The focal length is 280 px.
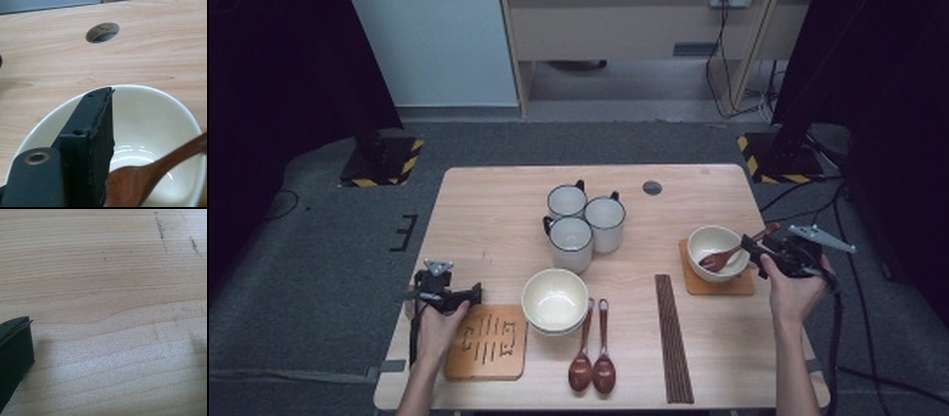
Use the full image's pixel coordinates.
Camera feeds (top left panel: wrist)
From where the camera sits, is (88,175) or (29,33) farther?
(29,33)

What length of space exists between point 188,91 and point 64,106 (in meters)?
0.13

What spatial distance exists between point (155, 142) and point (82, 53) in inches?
7.92

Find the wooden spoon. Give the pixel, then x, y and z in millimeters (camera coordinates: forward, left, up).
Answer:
[198, 144], at (144, -51, -22)

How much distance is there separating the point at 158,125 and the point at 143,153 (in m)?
0.03

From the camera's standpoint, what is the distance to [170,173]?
0.20 metres

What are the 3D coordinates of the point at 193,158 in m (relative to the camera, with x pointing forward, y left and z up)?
(0.164, -0.055, -0.034)

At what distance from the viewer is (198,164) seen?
0.15m

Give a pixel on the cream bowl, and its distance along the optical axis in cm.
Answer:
(160,110), 19.0 cm

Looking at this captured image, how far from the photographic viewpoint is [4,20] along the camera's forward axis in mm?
518

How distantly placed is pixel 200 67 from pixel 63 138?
243 millimetres

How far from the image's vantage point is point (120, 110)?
0.689 feet

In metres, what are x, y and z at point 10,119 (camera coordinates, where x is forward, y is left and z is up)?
(0.328, 0.100, -0.017)

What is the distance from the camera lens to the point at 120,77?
1.034 ft

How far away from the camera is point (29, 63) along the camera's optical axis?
15.60 inches

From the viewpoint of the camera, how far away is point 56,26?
446mm

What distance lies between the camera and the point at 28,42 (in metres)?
0.44

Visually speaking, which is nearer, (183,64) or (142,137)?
(142,137)

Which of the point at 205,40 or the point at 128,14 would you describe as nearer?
the point at 205,40
